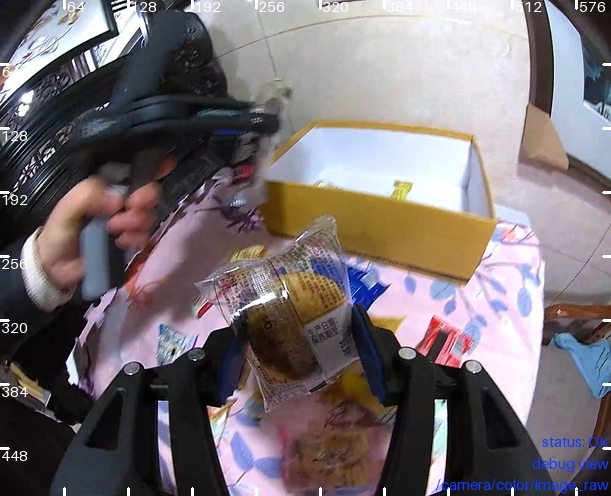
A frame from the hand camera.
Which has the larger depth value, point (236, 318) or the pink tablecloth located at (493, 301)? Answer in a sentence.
Comparing point (236, 318) with the pink tablecloth located at (493, 301), the object at greater depth is the pink tablecloth located at (493, 301).
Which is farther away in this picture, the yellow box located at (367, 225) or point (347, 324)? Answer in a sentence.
When the yellow box located at (367, 225) and point (347, 324) are compared by camera distance, the farther is the yellow box located at (367, 225).
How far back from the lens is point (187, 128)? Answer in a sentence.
The estimated depth of point (187, 128) from the camera is 4.7 in.
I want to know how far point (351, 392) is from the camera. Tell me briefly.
The camera sees point (351, 392) at a depth of 7.6 in.
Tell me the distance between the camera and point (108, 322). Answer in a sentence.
From where the picture was taken, point (108, 322) is about 13.5 in away.
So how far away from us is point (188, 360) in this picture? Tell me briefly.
The camera is separated from point (188, 360) by 2.7 in.
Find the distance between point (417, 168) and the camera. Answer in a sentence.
From where the picture was taken, point (417, 168) is about 15.6 in away.
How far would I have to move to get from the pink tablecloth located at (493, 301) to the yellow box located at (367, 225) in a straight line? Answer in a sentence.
The distance separating the pink tablecloth located at (493, 301) and the yellow box located at (367, 225) is roughly 8.0 in.
